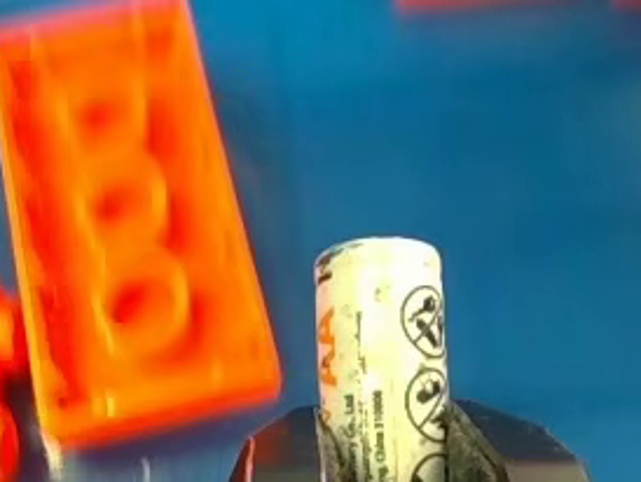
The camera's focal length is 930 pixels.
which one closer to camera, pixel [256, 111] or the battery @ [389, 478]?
The battery @ [389, 478]
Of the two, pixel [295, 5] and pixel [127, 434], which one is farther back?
Pixel [295, 5]
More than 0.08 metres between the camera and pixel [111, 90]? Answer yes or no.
Yes
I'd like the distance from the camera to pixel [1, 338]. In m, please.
0.130 metres
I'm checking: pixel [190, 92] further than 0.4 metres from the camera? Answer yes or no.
No
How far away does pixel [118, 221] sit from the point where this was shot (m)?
0.139 metres
